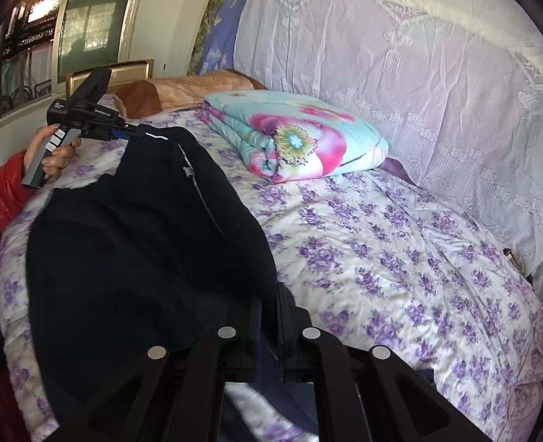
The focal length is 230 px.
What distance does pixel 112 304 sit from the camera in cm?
18.6

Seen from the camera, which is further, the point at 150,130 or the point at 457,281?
the point at 457,281

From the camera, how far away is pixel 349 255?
0.370 metres

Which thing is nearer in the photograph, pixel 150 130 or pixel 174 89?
pixel 150 130

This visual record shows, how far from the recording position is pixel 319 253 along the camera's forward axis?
35.6 cm

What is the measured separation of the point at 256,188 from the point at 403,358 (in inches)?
14.92

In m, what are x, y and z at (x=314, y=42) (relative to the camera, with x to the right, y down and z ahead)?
(0.163, -0.669, 0.636)

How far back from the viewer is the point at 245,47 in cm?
85.8

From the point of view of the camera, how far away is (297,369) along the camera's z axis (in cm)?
6.2

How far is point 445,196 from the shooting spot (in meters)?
0.495

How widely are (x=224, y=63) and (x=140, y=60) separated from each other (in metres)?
0.657

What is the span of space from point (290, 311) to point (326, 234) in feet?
1.037

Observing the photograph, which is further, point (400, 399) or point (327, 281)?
point (327, 281)

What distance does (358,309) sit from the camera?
0.954 ft

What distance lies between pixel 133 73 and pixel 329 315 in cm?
174.9

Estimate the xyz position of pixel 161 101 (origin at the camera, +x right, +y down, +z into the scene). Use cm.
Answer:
(-35.0, -38.7, 58.7)

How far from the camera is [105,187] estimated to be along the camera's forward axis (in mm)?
296
